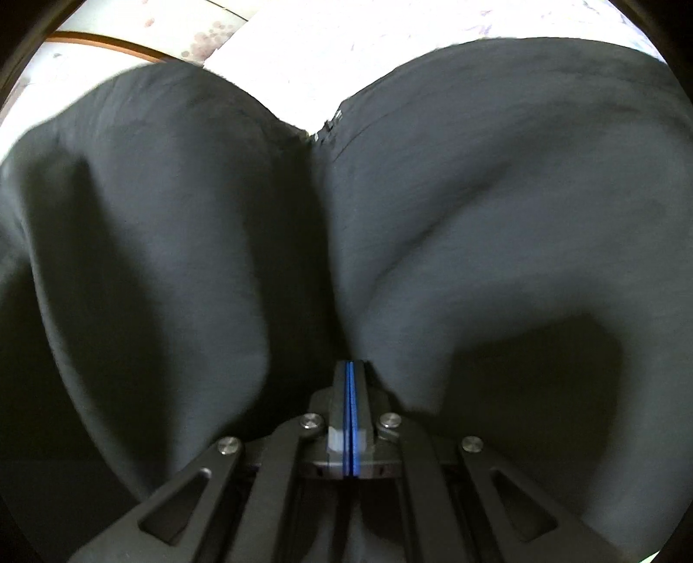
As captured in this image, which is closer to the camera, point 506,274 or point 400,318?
point 506,274

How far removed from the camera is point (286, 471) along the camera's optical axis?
5.7 cm

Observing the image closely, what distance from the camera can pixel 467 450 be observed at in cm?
6.4

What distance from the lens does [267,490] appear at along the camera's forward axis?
0.162 feet

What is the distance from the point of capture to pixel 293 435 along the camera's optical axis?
7.3 cm

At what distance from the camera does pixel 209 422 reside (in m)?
0.080

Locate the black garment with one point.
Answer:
(477, 217)

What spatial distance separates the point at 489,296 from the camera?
0.297 ft

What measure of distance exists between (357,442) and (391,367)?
0.046 m

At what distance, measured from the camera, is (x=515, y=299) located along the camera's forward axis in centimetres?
8.4

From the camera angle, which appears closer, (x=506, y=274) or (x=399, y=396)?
(x=506, y=274)

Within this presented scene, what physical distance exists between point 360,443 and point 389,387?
0.139 ft

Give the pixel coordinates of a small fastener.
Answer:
(325, 130)

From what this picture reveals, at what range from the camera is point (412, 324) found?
0.109 metres

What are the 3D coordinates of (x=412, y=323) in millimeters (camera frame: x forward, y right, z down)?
(110, 27, 11)

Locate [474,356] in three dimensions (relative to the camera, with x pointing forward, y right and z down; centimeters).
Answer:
(9.3, 4.9, 2.2)

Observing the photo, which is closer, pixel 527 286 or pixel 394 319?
pixel 527 286

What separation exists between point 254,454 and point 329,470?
2.4cm

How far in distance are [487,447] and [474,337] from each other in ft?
0.142
